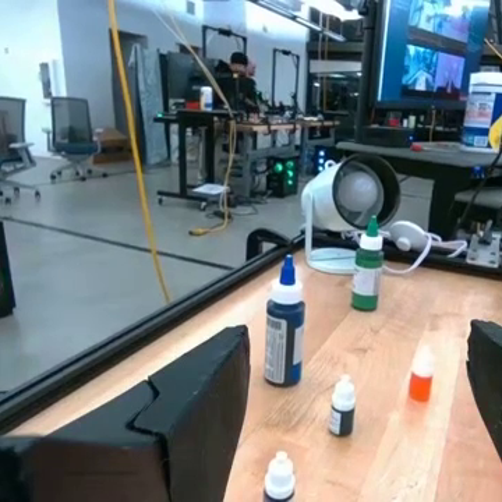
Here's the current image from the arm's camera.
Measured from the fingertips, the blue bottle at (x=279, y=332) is 28.2 centimeters away.
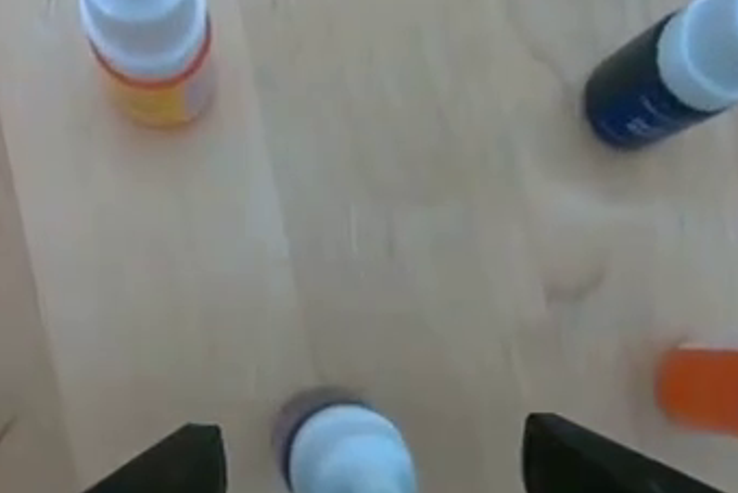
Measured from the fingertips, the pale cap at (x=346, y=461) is 1.1 centimeters away.
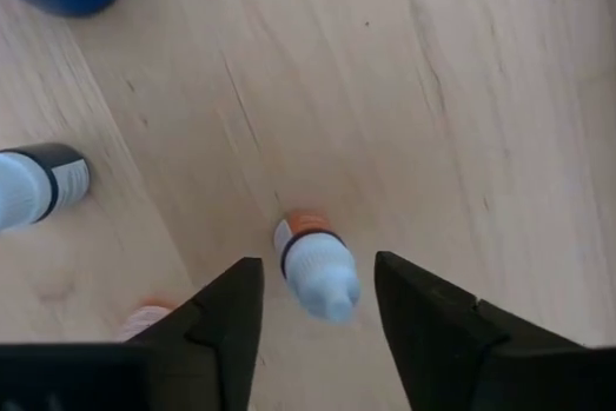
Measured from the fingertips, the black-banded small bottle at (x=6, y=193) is 7.6 centimeters away.
